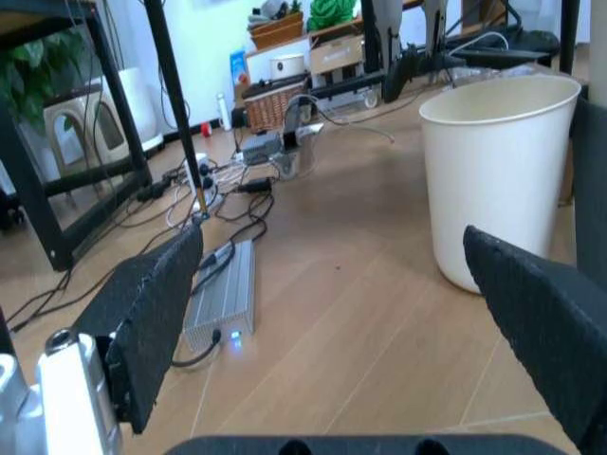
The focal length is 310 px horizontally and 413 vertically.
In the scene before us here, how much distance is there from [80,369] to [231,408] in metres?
0.497

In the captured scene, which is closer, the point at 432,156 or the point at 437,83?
the point at 432,156

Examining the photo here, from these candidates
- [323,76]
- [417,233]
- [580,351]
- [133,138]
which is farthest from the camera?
[323,76]

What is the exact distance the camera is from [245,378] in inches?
21.51

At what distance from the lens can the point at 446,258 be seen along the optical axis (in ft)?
1.852

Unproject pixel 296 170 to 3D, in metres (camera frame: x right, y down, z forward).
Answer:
(-0.019, -0.175, 1.251)

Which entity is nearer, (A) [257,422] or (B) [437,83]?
(A) [257,422]

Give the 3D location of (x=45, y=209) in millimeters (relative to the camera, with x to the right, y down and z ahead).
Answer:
(-888, -46, 1058)

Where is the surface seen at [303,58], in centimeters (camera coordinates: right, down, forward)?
(1.8, -82.5, 199.6)

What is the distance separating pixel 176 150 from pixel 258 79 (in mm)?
742

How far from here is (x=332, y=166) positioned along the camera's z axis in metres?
1.255

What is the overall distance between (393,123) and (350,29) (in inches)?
34.41

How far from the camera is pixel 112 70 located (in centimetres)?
155.3

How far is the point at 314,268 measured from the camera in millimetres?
752

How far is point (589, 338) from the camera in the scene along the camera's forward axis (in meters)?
0.071

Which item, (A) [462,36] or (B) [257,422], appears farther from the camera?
(A) [462,36]

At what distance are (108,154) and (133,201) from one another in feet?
1.984

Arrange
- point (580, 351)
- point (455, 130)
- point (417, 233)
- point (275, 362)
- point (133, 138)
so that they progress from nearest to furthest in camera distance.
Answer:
1. point (580, 351)
2. point (455, 130)
3. point (275, 362)
4. point (417, 233)
5. point (133, 138)

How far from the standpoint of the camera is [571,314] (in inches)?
2.91

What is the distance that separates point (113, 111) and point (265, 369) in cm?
208.5

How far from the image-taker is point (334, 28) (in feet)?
6.869

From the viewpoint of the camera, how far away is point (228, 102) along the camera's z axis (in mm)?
2585

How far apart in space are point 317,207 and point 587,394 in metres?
0.941
